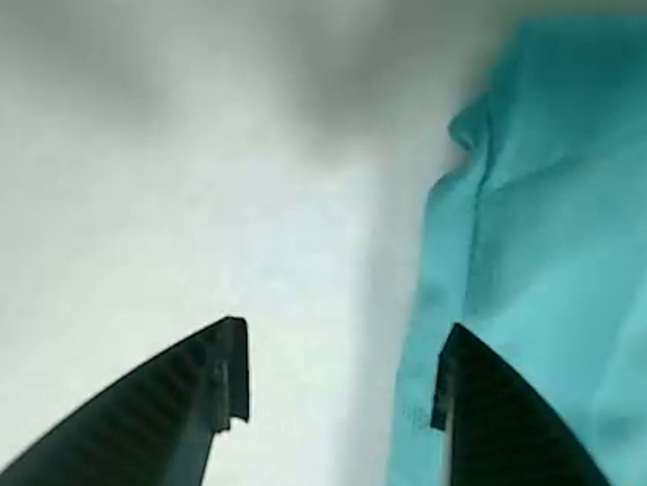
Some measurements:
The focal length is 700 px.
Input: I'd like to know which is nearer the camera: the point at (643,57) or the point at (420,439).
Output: the point at (643,57)
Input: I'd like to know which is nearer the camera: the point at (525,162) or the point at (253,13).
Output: the point at (253,13)
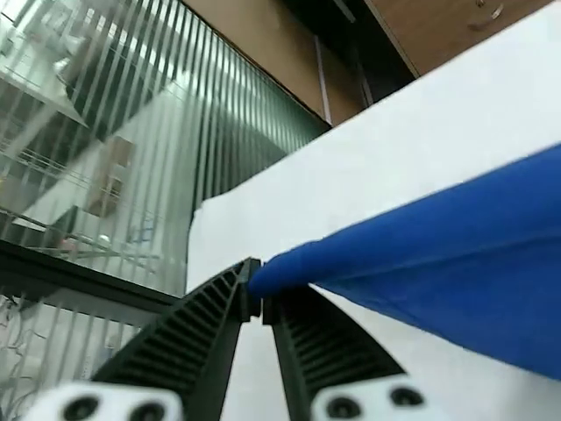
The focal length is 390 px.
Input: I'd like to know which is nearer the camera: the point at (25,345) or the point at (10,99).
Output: the point at (25,345)
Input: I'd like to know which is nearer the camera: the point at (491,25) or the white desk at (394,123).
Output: the white desk at (394,123)
